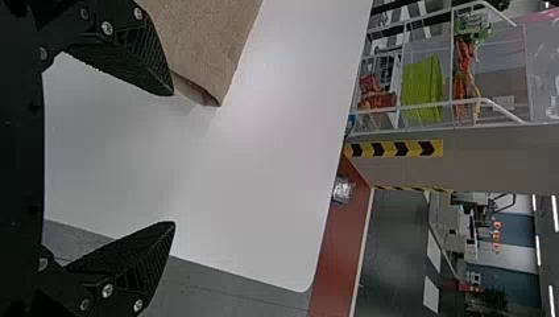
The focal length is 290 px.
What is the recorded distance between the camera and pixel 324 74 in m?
0.605

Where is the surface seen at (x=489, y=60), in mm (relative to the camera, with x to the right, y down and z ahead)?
(1597, -752, 2198)

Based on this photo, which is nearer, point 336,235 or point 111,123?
point 111,123

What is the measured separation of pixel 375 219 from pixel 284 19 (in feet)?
10.562

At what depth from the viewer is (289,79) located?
19.62 inches

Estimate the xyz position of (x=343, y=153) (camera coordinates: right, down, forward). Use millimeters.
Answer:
(551, -31, 2650)

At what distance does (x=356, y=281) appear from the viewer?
9.507 feet

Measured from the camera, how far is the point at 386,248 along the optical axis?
12.126 feet

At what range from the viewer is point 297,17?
0.522 meters

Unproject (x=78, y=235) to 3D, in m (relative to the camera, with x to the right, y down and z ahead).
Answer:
(-0.752, 0.287, 1.039)

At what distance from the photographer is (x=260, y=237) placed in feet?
1.412

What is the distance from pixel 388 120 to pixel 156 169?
2.155m

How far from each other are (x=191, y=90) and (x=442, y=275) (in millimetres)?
8654

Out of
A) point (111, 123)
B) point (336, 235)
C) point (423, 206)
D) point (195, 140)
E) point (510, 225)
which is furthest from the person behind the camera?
point (510, 225)

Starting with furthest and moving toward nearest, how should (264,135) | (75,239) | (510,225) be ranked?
(510,225) > (75,239) > (264,135)

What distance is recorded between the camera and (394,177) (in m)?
2.774

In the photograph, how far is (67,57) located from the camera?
0.779 ft

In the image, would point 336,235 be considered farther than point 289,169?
Yes

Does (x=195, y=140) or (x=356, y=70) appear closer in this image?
(x=195, y=140)

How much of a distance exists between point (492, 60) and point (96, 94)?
2.717 metres

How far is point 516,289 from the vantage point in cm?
948.8

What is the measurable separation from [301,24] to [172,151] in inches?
14.23

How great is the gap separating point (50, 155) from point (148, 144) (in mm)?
82
